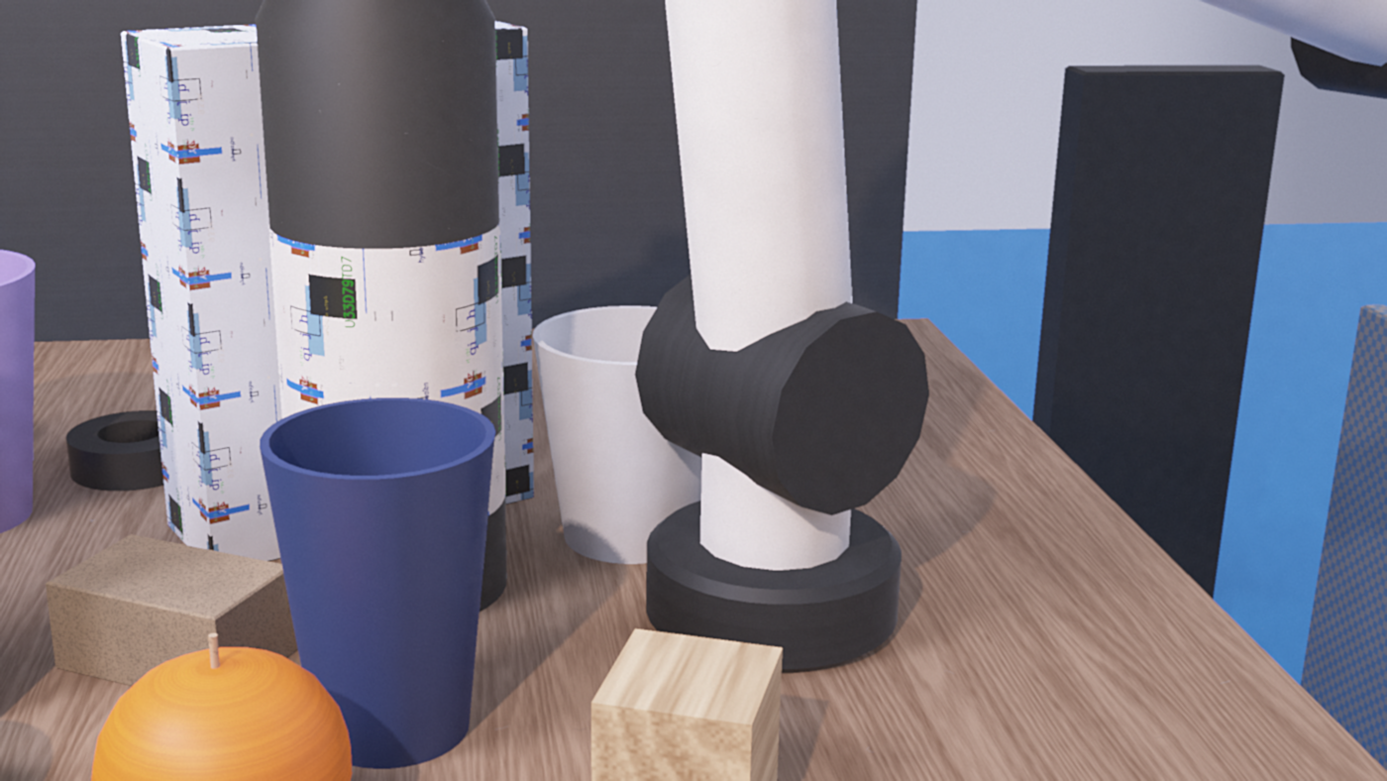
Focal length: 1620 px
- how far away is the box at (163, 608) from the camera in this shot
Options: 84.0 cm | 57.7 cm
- 57.7 cm
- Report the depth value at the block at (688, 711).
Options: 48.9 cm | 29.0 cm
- 48.9 cm
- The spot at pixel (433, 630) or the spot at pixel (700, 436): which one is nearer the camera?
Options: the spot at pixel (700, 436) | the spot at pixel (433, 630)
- the spot at pixel (433, 630)
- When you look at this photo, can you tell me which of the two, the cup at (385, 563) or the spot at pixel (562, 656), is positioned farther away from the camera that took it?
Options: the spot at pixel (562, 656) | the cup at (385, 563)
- the spot at pixel (562, 656)
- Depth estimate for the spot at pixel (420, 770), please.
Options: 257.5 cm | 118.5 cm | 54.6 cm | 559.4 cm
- 54.6 cm
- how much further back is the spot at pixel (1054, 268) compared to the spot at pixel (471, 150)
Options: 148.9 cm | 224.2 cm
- 148.9 cm
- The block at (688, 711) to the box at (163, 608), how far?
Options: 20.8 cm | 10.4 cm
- 20.8 cm
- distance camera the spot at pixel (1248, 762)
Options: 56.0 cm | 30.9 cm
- 56.0 cm
